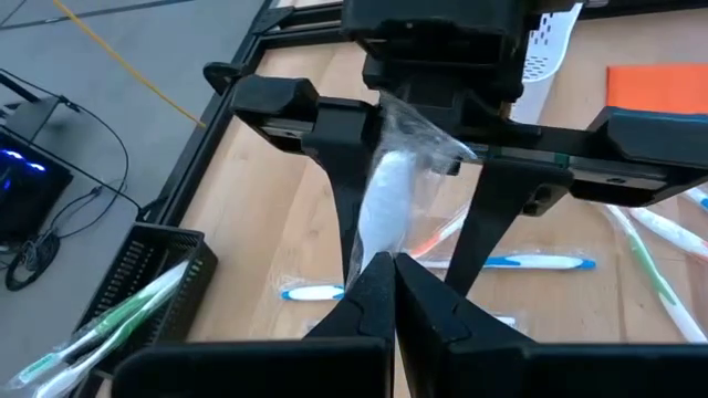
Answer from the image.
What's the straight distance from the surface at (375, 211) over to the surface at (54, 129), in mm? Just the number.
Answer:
3127
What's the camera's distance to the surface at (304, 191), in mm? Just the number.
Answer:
434
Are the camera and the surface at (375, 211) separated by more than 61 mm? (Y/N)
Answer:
Y
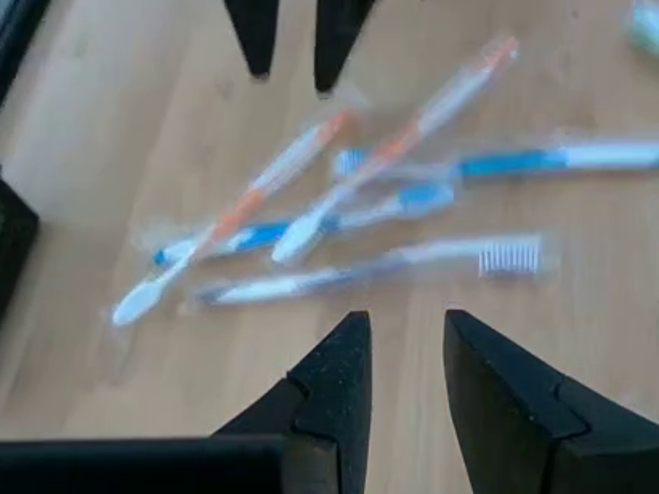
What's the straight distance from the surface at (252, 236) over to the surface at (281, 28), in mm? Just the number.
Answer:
163
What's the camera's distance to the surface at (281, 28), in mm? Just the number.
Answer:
368
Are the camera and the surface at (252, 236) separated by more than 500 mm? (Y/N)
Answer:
N
